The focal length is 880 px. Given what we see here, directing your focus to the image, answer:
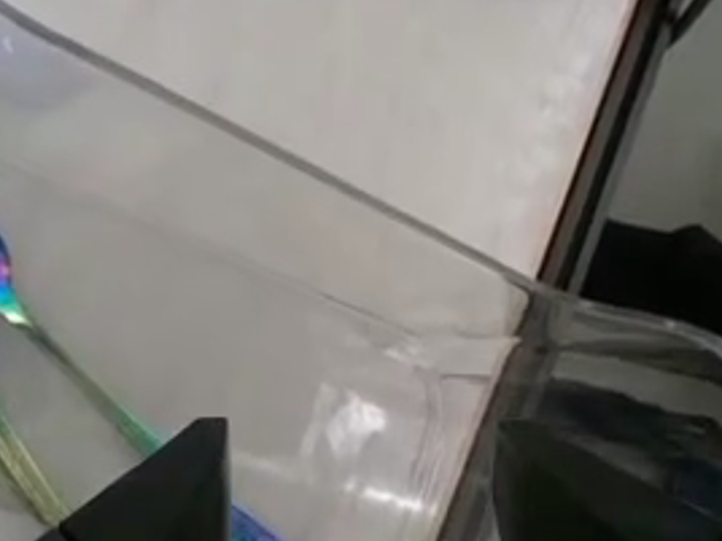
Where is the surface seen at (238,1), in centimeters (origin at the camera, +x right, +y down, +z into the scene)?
(-4.2, -9.1, 29.5)

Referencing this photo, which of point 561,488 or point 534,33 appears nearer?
point 561,488

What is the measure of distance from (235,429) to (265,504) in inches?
1.11

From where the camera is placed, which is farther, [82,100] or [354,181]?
[354,181]

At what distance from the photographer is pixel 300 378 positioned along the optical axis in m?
0.302

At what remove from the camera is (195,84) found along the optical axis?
286 millimetres

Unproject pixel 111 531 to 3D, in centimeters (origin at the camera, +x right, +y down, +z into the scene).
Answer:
(-2.1, 2.2, 7.2)

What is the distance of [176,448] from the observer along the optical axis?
3.74 inches

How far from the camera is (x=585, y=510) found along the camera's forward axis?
3.18 inches

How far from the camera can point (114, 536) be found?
2.78 inches

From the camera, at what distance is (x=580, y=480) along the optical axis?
8.7 cm

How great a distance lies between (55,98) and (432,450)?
0.183 m

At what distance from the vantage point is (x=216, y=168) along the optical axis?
0.289 m

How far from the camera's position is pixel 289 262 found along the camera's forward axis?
0.992 feet

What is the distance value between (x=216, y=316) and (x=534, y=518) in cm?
20.6

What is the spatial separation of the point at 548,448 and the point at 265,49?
23.1 cm

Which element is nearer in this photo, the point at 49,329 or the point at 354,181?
the point at 49,329

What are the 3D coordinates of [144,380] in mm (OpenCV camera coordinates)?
(-69, 35, 271)

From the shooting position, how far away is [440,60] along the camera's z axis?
33.9 centimetres

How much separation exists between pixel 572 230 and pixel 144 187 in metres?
0.186

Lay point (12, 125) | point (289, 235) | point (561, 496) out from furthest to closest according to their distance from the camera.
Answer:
point (289, 235)
point (12, 125)
point (561, 496)

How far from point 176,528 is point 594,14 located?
35.5 centimetres

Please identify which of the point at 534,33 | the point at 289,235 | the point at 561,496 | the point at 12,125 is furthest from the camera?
the point at 534,33
